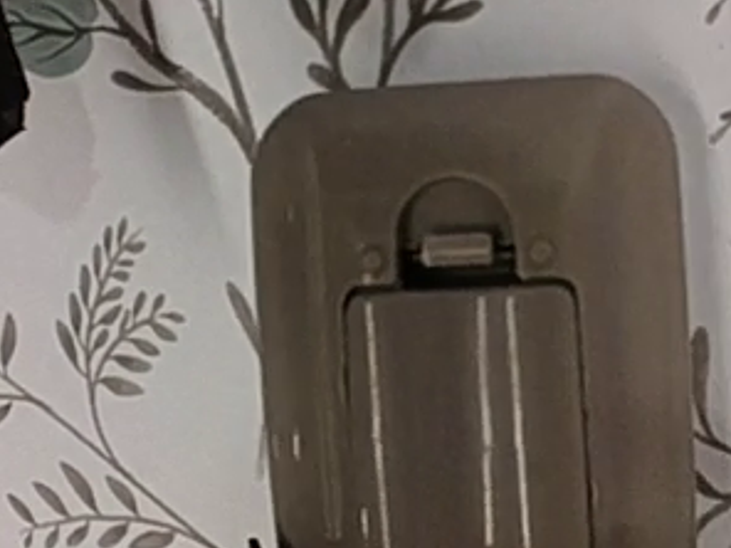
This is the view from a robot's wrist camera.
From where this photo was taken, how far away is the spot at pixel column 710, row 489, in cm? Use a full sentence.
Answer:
Looking through the camera, the spot at pixel column 710, row 489 is about 10.0 cm away.
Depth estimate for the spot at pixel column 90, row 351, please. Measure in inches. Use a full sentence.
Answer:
The z-distance from the camera to the spot at pixel column 90, row 351 is 4.9 in.
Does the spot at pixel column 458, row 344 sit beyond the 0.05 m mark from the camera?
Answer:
yep
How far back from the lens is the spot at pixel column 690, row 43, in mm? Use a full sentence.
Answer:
From the viewpoint of this photo, the spot at pixel column 690, row 43 is 99 mm away.
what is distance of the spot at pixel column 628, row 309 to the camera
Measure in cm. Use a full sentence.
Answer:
The camera sees the spot at pixel column 628, row 309 at a depth of 8.9 cm.
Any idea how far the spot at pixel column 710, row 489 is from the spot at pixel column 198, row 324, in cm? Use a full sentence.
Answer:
The estimated distance from the spot at pixel column 198, row 324 to the spot at pixel column 710, row 489 is 7.3 cm.
